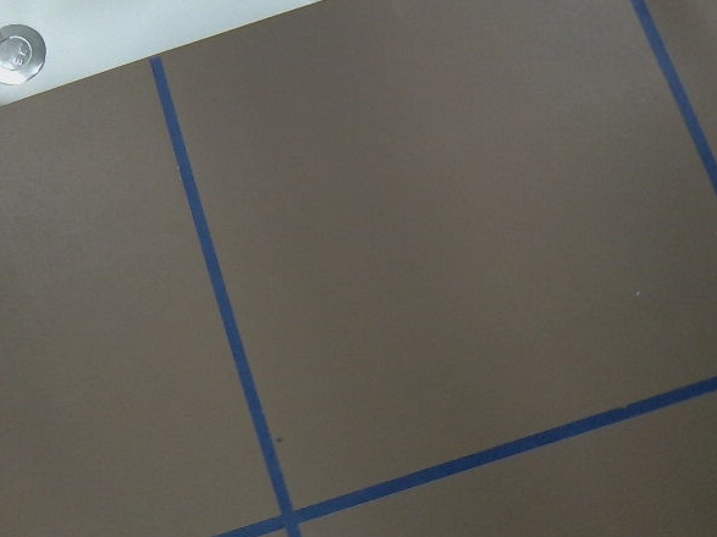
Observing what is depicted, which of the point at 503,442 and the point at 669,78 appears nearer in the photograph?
the point at 503,442

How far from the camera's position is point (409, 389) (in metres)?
0.441

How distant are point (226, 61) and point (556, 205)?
308mm

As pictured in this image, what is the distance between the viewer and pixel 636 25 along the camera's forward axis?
47.6 centimetres

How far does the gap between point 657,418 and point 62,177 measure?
0.523m

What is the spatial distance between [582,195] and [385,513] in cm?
29.4

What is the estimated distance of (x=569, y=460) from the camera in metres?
0.423

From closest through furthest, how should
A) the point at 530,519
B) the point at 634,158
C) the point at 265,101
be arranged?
1. the point at 530,519
2. the point at 634,158
3. the point at 265,101

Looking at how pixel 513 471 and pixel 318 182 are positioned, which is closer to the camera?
pixel 513 471

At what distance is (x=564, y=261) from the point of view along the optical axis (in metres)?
0.448

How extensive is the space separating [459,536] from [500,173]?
0.934ft

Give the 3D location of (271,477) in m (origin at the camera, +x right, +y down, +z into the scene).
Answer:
(-0.067, 0.162, 0.439)

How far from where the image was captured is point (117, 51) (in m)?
0.576

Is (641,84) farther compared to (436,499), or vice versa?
(641,84)

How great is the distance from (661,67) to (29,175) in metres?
0.545

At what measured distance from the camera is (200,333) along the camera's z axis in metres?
0.462

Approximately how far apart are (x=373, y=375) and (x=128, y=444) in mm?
202

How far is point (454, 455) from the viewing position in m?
0.430

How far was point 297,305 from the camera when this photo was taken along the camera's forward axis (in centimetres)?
45.9

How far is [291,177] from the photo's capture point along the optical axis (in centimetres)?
47.8

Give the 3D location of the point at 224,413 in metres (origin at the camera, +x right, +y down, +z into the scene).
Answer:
(-0.106, 0.115, 0.450)

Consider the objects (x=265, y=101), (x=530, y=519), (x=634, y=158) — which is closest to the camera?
(x=530, y=519)

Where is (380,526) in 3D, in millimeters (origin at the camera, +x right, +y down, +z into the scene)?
(17, 196, 427)
